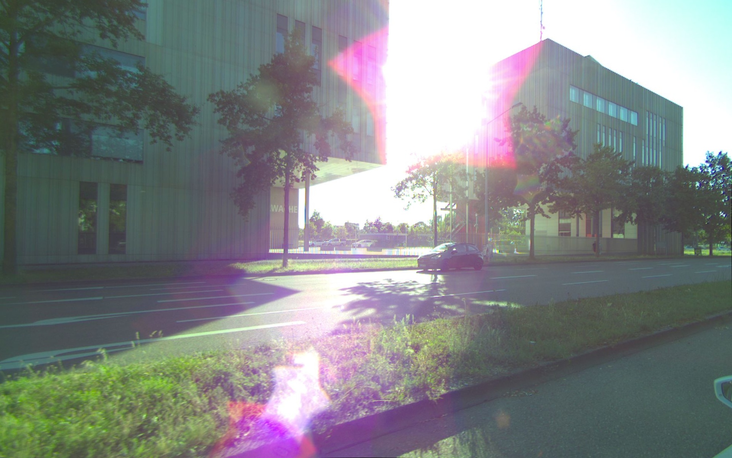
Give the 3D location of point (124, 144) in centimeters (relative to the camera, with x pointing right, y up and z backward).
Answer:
(-1355, 464, -2082)

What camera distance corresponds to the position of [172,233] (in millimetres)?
21917

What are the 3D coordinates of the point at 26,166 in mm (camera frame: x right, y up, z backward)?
(-16804, 3064, -18424)

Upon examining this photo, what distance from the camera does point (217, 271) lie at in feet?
51.1

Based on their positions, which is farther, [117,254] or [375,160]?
[375,160]

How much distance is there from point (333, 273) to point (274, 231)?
2947cm

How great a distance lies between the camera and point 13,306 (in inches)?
311

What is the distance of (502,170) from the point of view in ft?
87.5

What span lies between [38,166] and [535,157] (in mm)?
30757

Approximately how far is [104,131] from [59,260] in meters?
6.84

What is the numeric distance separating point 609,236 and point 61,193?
56.7 m

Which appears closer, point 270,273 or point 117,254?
point 270,273

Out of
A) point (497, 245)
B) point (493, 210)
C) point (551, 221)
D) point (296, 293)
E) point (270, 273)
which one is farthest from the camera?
point (551, 221)

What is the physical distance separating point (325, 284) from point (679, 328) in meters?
8.55

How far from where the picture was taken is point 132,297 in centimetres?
905

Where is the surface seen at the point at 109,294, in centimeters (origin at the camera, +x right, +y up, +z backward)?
(-656, -154, -951)

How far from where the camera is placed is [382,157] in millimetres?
30081

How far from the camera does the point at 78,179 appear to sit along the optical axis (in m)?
19.6

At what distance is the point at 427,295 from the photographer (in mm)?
9246

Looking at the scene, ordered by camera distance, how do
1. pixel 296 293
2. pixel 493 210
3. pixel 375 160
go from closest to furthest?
pixel 296 293, pixel 493 210, pixel 375 160

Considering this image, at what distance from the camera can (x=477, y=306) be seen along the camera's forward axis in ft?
25.2

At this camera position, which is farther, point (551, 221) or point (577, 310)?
point (551, 221)

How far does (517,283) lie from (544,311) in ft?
20.3
